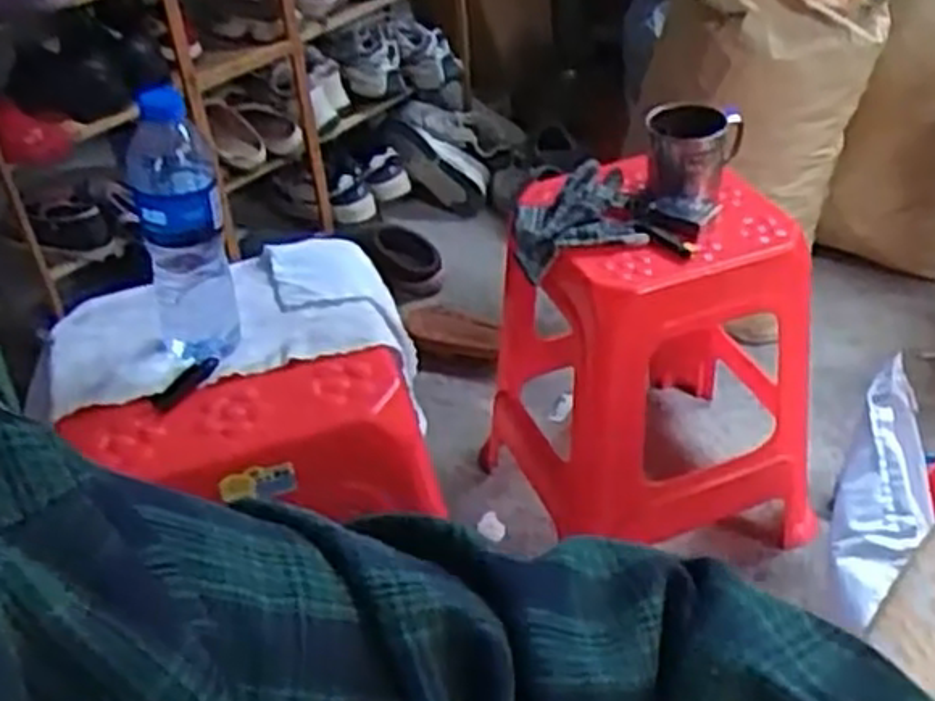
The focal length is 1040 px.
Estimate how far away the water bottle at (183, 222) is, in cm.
82.1
